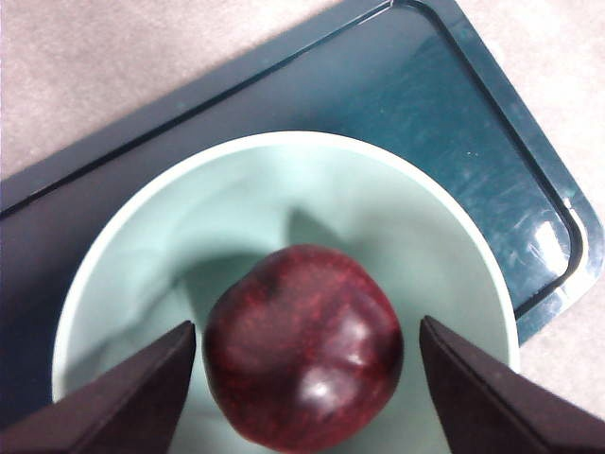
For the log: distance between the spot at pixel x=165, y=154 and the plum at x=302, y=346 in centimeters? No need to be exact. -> 10
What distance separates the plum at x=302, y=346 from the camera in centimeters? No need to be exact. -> 11
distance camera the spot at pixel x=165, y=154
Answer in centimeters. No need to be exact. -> 17
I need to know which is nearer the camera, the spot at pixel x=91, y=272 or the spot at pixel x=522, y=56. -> spot at pixel x=91, y=272
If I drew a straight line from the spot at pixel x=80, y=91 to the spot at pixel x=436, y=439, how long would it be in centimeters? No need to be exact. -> 18
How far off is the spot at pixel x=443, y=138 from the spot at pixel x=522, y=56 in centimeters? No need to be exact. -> 6
